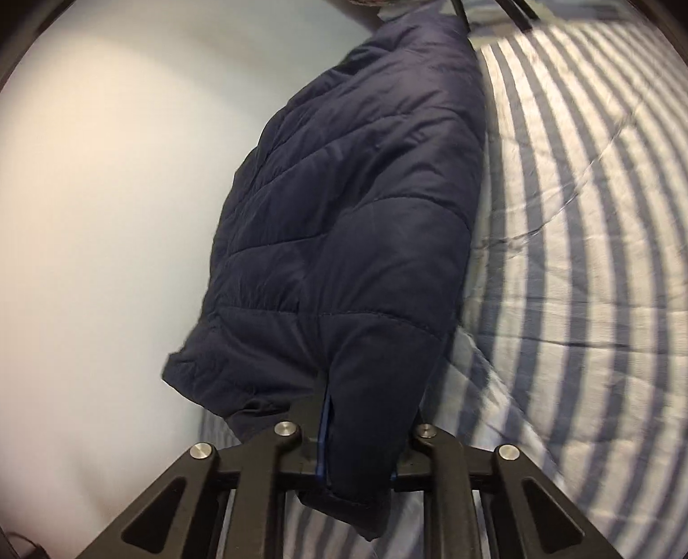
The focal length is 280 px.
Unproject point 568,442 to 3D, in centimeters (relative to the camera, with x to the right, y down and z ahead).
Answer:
(7.5, 5.2, 5.5)

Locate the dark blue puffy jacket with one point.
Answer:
(357, 208)

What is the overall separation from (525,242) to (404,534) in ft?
0.45

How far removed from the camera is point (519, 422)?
72 mm

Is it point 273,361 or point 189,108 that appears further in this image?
point 189,108

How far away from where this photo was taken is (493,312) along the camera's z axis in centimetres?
9.5

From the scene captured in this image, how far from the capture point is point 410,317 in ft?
0.24

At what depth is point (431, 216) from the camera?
8.0 centimetres

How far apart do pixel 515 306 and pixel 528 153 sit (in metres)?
0.08

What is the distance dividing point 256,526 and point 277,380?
2.87 inches

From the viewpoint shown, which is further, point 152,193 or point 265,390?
point 152,193

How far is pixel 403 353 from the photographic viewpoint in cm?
7.1

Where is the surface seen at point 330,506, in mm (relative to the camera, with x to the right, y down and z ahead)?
(-5, 79, 72)

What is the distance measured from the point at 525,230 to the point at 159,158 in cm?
41.8

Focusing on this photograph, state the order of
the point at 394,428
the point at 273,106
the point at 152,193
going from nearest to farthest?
the point at 394,428
the point at 152,193
the point at 273,106

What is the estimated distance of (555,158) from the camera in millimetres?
91

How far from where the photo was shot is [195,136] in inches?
12.79

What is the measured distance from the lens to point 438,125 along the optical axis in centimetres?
9.3

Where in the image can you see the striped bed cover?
(595, 217)
